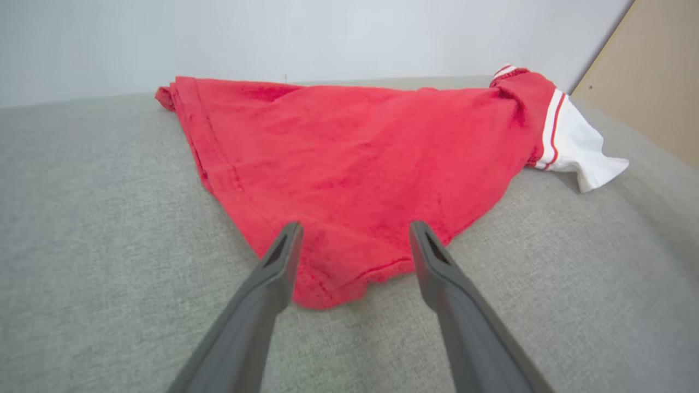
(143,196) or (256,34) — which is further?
(256,34)

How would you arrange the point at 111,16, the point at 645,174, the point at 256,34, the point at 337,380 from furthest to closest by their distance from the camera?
the point at 256,34
the point at 111,16
the point at 645,174
the point at 337,380

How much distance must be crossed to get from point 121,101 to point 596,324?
0.41 metres

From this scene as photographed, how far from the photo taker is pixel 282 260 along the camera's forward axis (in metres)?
0.08

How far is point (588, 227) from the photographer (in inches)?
7.69

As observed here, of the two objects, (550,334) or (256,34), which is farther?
(256,34)

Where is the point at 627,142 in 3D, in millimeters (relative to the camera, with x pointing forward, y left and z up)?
(348, -381, 65)

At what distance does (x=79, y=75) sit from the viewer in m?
0.41

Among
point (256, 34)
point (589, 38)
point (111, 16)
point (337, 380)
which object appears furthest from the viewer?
point (589, 38)

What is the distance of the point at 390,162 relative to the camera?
0.627 ft

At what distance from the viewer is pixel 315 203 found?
0.17 m

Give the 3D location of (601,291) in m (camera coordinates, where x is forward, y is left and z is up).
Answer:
(0.159, -0.157, -0.063)

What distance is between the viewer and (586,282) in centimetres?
16.2

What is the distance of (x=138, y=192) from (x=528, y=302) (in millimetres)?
243

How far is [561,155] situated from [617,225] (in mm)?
69

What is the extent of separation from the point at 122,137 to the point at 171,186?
84 mm

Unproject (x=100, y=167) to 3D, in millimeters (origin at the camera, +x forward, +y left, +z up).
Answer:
(176, 171, 16)

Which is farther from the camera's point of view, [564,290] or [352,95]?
[352,95]

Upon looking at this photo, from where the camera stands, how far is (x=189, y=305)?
0.12m

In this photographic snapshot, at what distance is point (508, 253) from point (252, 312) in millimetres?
164

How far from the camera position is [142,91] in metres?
0.47

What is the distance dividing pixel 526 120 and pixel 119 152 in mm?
325

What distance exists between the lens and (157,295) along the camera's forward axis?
122mm
